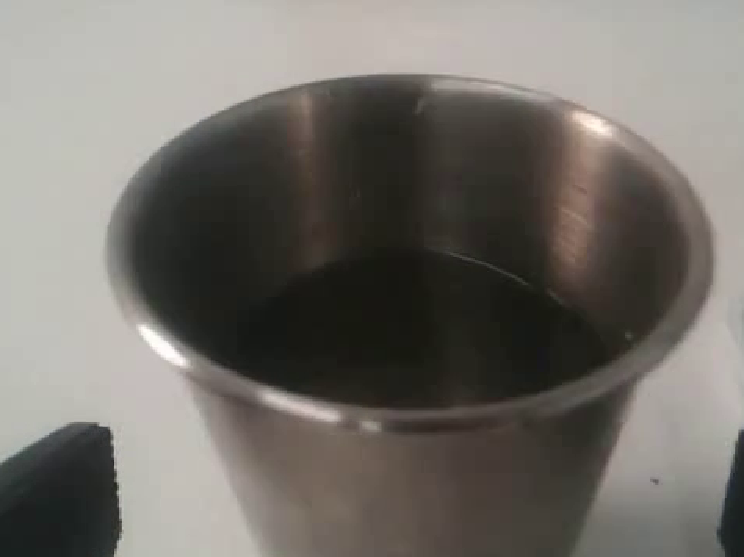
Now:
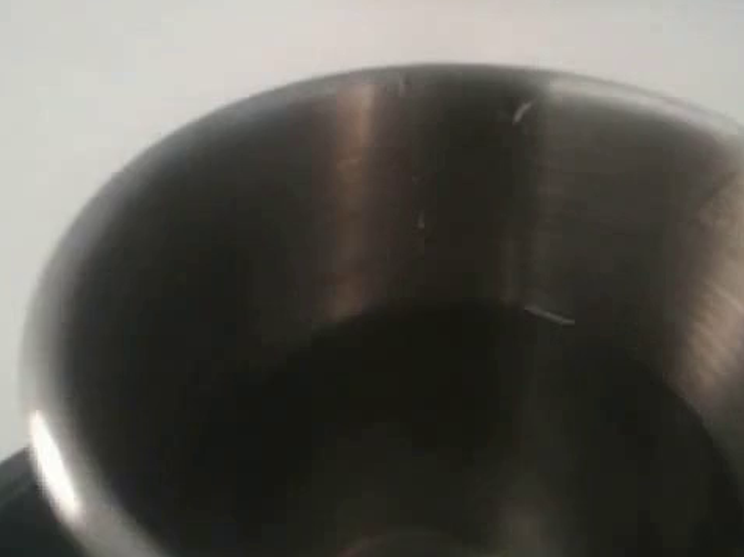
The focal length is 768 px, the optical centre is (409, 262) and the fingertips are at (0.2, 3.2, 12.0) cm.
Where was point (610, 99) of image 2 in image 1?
[477, 91]
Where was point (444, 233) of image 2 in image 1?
[375, 200]
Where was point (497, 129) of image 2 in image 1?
[405, 120]
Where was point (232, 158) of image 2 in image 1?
[219, 154]
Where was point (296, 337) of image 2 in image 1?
[279, 282]
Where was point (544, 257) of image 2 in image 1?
[448, 210]
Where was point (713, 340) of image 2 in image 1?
[570, 248]
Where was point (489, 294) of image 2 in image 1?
[413, 243]
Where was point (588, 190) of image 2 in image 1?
[474, 159]
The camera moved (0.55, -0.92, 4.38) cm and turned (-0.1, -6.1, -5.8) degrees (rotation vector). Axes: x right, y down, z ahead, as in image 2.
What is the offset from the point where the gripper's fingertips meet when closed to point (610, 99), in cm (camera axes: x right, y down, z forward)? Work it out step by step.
Match in image 1: (477, 91)
Lens distortion: small
Corrected for the turn = (477, 91) rotated by (0.1, 6.1, 5.8) degrees = (578, 99)
Shift in x = 578 - 610 = -32 px
Pixels from centre = 578 - 409 = 169 px
Depth = (focal length × move right - pixels from centre × move ahead) / shift = (768 × 0.55 - 169 × 4.38) / (-32) = (422.4 - 740.22) / (-32) = -317.82 / (-32) = 9.9 cm
Right of the camera = (x - centre x) × depth / focal length = (610 - 409) × 9.9 / 768 = 2.6 cm
Down from the camera = (y - centre y) × depth / focal length = (99 - 262) × 9.9 / 768 = -2.1 cm
From the fingertips = (right, down, depth) - fingertips = (2.6, -2.1, 9.9) - (0.2, 3.2, 12.0) = (2.4, -5.3, -2.1) cm
Between the fingers? no
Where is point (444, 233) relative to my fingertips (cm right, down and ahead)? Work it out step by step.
Match in image 1: (375, 200)
Lens distortion: small
Corrected for the turn = (375, 200) rotated by (0.1, 6.1, 5.8) degrees = (463, 200)
Shift in y = 200 - 233 = -33 px
Pixels from centre = 200 - 262 = -62 px
Depth = (focal length × move down - pixels from centre × move ahead) / shift = (768 × (-0.92) - (-62) × 4.38) / (-33) = (-706.56 - (-271.56)) / (-33) = -435 / (-33) = 13.2 cm
Right of the camera = (x - centre x) × depth / focal length = (444 - 409) × 13.2 / 768 = 0.6 cm
Down from the camera = (y - centre y) × depth / focal length = (233 - 262) × 13.2 / 768 = -0.5 cm
From the fingertips = (right, down, depth) - fingertips = (0.6, -0.5, 13.2) - (0.2, 3.2, 12.0) = (0.4, -3.7, 1.2) cm
Between the fingers? no
